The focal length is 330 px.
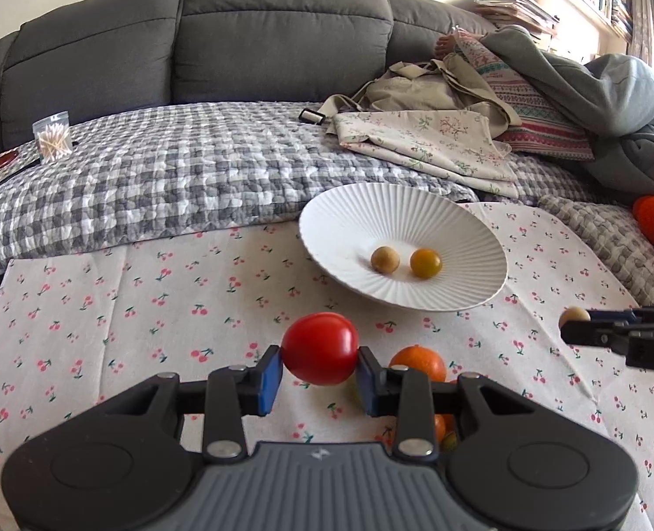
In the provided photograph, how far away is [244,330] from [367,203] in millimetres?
212

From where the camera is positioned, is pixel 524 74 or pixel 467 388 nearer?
pixel 467 388

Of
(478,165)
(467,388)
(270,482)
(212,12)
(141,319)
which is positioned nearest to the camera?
(270,482)

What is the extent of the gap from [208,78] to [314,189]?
0.557 m

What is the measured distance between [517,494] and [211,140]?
48.2cm

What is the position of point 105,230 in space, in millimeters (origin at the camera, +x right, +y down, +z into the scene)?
(-253, -43, 310)

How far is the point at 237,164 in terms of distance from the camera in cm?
37.7

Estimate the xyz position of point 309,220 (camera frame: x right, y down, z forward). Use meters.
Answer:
(-0.017, -0.046, 0.326)

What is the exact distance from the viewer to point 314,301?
287mm

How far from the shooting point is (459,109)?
2.005ft

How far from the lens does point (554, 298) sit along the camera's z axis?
318 millimetres

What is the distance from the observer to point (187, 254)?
32.5 cm

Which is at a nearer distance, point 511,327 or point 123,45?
point 511,327

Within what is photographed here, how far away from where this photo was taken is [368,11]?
0.705m

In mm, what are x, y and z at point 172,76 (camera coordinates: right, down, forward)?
(-404, -506, 685)

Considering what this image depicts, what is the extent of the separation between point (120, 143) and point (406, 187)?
44.0 centimetres

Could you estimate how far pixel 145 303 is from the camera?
267 mm

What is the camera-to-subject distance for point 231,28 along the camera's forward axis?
651mm

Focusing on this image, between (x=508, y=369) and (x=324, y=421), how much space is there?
16.4 centimetres

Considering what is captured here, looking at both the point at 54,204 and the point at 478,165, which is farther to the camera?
the point at 478,165

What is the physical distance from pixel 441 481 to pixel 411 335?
0.227 metres

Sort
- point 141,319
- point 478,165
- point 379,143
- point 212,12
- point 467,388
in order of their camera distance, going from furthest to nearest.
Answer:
1. point 212,12
2. point 478,165
3. point 379,143
4. point 141,319
5. point 467,388

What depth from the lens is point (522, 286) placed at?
0.334 metres
